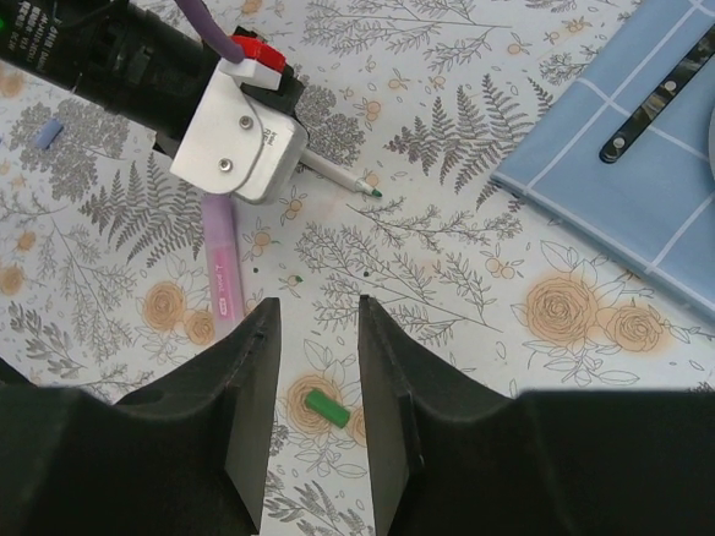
Suppose someone stood far beyond both objects, looking straight back toward the camera. Which would be farther from them, the small lilac cap @ [45, 134] or the green cap @ [323, 408]?
(A) the small lilac cap (B) the green cap
Answer: B
Relative to the dark handle @ [642, 124], is steering to the right a move away from or toward it?
(A) away from (B) toward
Answer: B
After a vertical flip (top swapped with bottom), which half of the image would the dark handle @ [642, 124] be in, left or right?
(A) left (B) right
Answer: B
For someone standing in front of the camera and facing it, is the small lilac cap @ [45, 134] to their left or right?
(A) right (B) left
Answer: A
Tearing strips off a print of this image starting at its bottom, which of the pink pen @ [219, 272] or the dark handle @ [642, 124] is torn away first?
(A) the pink pen (B) the dark handle
Answer: A
Spin the picture half a turn in its own plane. Which side of the small lilac cap @ [45, 134] is the pink pen @ [219, 272] on then, right or left?
(A) left (B) right
Answer: A
